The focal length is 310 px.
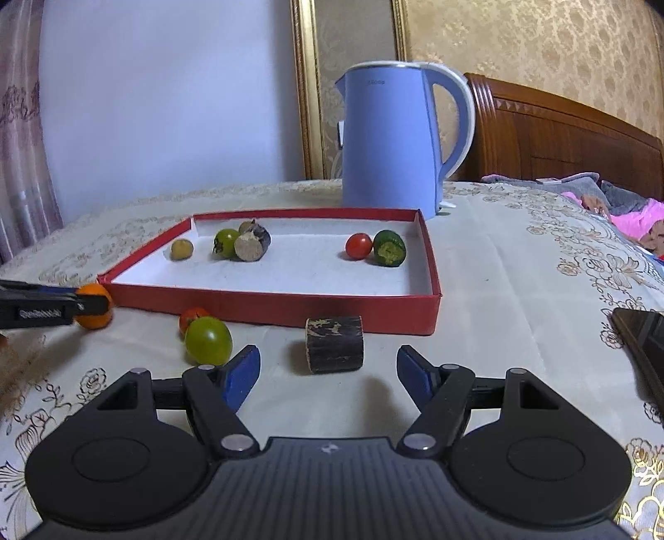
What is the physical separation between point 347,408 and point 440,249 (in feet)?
0.770

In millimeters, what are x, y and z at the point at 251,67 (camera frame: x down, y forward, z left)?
(-773, 928, 287)

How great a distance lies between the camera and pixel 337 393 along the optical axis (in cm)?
17.2

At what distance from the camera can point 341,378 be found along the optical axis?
18.3cm

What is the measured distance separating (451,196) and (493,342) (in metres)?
0.401

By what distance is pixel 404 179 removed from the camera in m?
0.401

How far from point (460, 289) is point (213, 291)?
0.208 meters

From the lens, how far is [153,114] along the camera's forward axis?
962 millimetres

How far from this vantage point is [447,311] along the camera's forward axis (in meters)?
0.234

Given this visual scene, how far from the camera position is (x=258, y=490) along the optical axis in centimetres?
4.3

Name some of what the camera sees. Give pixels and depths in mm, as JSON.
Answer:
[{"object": "cut stub", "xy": [251, 248], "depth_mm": 327}, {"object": "red tray", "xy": [270, 308], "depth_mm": 222}, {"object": "green tomato", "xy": [208, 341], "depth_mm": 187}]

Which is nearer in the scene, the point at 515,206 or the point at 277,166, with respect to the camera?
the point at 515,206

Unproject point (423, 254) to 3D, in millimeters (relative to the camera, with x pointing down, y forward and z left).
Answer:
(-23, 300, -94)

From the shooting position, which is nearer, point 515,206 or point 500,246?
point 500,246

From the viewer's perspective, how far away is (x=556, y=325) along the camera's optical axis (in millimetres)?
199

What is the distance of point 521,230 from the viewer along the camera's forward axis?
14.70 inches

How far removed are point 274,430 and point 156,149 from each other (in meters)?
1.251

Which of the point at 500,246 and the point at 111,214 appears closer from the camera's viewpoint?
the point at 500,246
